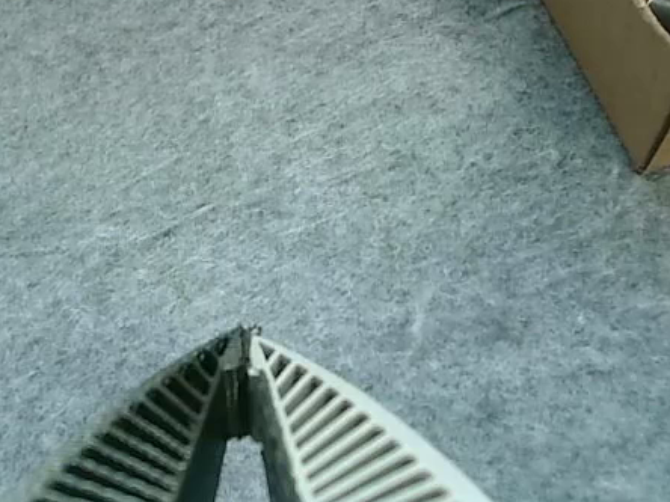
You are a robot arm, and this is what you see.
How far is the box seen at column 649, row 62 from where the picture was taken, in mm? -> approx. 181 mm
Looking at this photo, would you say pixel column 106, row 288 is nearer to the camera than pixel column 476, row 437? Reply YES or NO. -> NO
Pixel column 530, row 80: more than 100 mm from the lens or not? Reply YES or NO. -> YES
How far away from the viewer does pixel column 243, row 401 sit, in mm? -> approx. 122 mm
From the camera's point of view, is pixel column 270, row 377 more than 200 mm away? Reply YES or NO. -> NO
